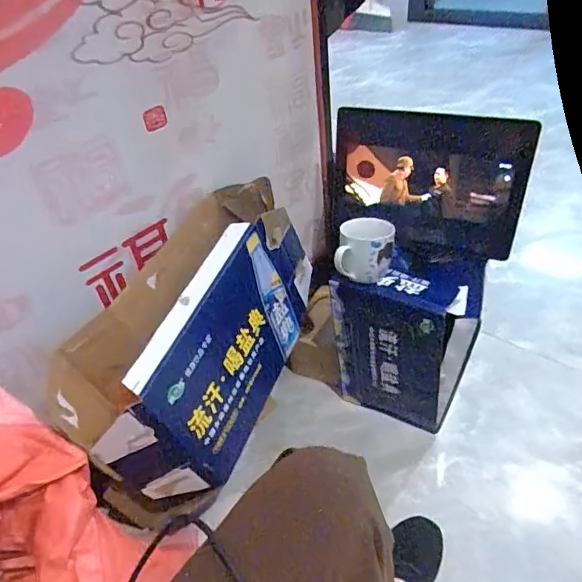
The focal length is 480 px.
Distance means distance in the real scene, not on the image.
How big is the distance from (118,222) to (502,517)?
0.766 metres

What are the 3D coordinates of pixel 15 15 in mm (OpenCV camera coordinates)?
(-284, -284, 491)

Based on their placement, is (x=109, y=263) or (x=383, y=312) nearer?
(x=109, y=263)

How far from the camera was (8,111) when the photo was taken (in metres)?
0.500

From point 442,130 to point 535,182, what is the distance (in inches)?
34.86

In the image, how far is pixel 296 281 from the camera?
877 millimetres

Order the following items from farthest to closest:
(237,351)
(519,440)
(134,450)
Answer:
1. (519,440)
2. (237,351)
3. (134,450)

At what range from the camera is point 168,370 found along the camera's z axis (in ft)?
1.978

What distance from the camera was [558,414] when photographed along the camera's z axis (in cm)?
91.6

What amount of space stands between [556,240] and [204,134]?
1.063 meters

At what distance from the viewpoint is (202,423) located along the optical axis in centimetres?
65.6

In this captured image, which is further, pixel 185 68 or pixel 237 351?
pixel 237 351

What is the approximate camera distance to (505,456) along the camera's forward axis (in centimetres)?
86.6

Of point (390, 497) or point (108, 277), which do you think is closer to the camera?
point (108, 277)

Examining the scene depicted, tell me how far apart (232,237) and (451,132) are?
374 mm

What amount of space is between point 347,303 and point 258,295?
0.495ft

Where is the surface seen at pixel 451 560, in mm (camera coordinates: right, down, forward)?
(250, 420, 743)

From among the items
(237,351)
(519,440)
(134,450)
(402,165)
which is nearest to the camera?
(134,450)

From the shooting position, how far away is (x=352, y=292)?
77.7 centimetres

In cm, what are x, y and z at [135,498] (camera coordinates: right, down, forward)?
(-23.0, 30.8, 70.7)

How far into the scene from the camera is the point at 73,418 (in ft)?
1.859

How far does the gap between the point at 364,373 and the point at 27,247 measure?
59.7cm

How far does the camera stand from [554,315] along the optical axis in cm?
111.7
